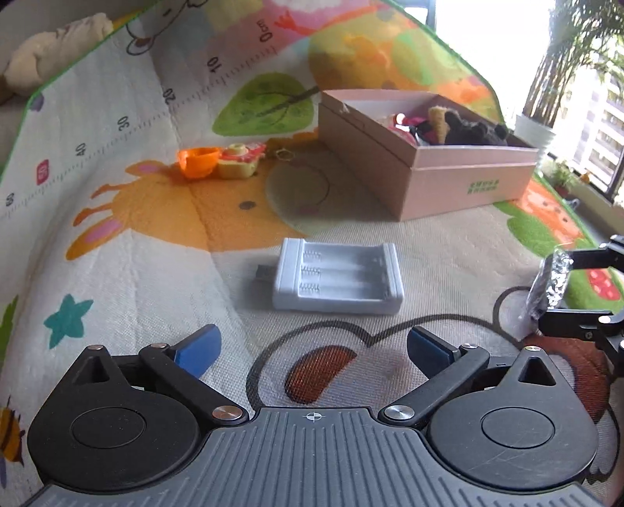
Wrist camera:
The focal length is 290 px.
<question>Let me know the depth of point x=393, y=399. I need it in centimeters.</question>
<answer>About 13.4 centimeters</answer>
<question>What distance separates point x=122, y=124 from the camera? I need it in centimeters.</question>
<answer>About 41.5 centimeters</answer>
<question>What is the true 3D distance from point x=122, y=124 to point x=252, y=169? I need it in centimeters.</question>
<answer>About 34.8 centimeters</answer>
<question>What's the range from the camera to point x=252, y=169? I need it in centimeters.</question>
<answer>About 29.3 centimeters</answer>
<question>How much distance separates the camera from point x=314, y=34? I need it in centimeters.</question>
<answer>About 36.9 centimeters</answer>
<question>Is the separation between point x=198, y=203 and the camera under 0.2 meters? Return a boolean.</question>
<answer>False</answer>
